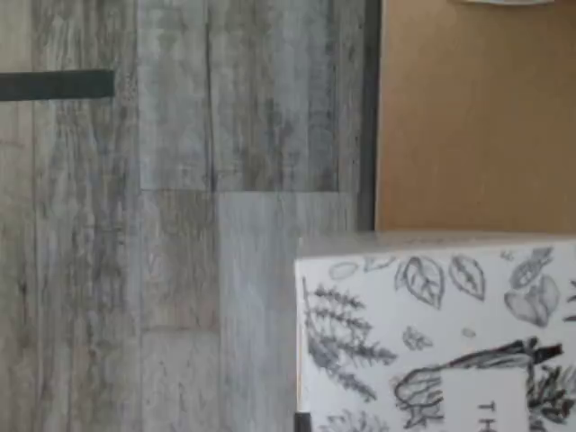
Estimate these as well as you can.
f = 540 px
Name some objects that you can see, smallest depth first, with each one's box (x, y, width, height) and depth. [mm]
1. brown cardboard box: [376, 0, 200, 232]; 290 mm
2. dark green tape strip: [0, 69, 114, 33]; 366 mm

